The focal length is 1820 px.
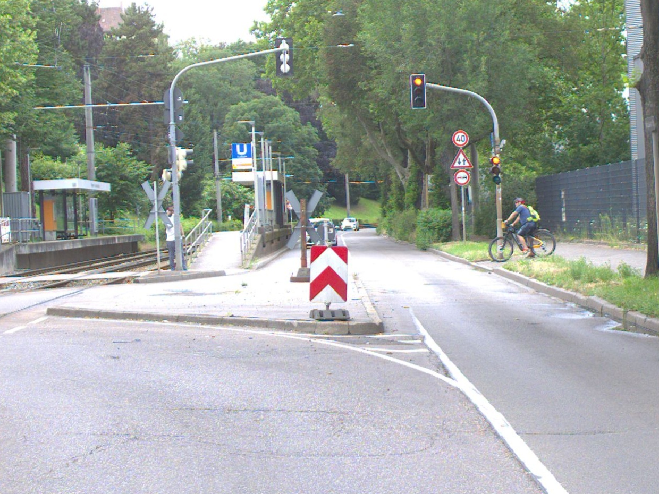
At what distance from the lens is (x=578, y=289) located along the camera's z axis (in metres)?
34.7

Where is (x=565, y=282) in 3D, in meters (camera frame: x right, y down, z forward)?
(4.77, 0.72, 36.77)

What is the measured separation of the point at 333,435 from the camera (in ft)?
41.4

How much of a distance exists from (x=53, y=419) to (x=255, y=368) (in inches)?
202

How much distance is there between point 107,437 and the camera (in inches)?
496

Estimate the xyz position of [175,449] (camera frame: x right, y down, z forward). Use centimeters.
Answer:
(-102, 132, 1199)

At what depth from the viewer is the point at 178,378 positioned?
17142 millimetres

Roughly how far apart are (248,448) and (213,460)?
63 centimetres

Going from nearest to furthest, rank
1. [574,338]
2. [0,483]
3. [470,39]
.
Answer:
[0,483], [574,338], [470,39]

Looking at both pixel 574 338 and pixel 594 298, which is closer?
pixel 574 338

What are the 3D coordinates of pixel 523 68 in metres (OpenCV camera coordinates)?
(7.34, -6.72, 68.99)

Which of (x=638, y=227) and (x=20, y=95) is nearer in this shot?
(x=638, y=227)

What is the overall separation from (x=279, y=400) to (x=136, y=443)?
302 cm

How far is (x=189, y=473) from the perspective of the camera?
10.7m

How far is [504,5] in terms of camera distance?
6903cm

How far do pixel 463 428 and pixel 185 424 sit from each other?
202 cm

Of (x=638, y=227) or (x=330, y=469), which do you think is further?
(x=638, y=227)

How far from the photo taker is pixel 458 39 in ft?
222

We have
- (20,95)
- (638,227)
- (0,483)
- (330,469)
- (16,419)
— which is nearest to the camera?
(0,483)

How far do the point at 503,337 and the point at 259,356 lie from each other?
481 centimetres

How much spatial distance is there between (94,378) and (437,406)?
13.1 feet

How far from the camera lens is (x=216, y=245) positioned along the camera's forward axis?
57.7 m

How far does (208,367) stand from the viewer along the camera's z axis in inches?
728
